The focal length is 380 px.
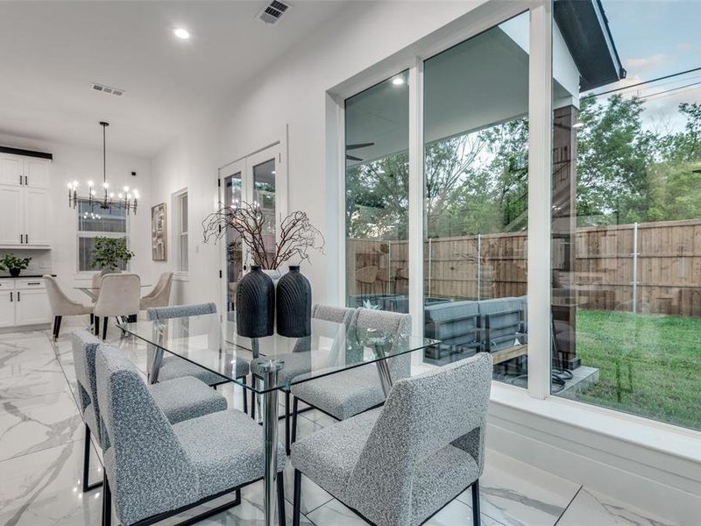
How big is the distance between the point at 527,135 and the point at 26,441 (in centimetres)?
350

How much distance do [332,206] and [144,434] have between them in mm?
2432

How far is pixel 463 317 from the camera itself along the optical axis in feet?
8.24

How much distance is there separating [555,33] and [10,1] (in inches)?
154

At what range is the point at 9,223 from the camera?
236 inches

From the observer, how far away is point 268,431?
1.27 metres

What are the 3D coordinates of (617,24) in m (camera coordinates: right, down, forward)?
(1.35, -1.20, 1.86)

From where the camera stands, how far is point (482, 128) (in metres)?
2.38

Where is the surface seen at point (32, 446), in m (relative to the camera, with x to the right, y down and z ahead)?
(-1.87, 1.08, 2.30)

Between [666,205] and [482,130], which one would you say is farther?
[482,130]

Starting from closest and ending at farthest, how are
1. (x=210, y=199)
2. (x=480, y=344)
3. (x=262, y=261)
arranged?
(x=480, y=344) < (x=262, y=261) < (x=210, y=199)

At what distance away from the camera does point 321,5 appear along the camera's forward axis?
300 centimetres

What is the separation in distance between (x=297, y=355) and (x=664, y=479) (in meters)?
1.63

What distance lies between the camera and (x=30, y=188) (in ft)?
20.2

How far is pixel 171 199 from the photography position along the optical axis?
6388mm

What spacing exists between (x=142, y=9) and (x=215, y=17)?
1.82ft

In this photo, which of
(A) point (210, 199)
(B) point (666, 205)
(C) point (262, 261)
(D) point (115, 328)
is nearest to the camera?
(B) point (666, 205)

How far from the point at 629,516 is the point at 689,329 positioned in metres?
0.85

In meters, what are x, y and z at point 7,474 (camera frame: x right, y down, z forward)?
(-1.75, 1.08, 2.00)

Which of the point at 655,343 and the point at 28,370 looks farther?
the point at 28,370

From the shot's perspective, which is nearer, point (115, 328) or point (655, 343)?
point (655, 343)

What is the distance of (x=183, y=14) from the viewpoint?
123 inches

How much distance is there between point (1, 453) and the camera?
222cm
